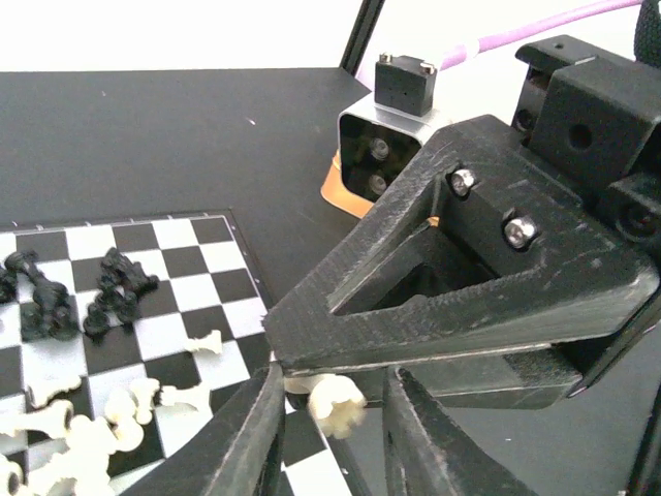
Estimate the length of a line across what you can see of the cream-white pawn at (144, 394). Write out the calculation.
True size ≈ 2.6 cm
Edge pixels: (144, 378), (144, 424)
Size in pixels = 424 - 378 = 46 px
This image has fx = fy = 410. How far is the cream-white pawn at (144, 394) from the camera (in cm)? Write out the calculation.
Distance from the camera = focal length · true size / size in pixels = 410 · 2.6 / 46 = 23.2 cm
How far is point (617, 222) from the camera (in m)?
0.086
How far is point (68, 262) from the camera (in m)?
0.291
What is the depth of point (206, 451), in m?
0.059
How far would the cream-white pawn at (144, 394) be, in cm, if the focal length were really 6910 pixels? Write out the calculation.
Distance from the camera = focal length · true size / size in pixels = 6910 · 2.6 / 46 = 390.6 cm
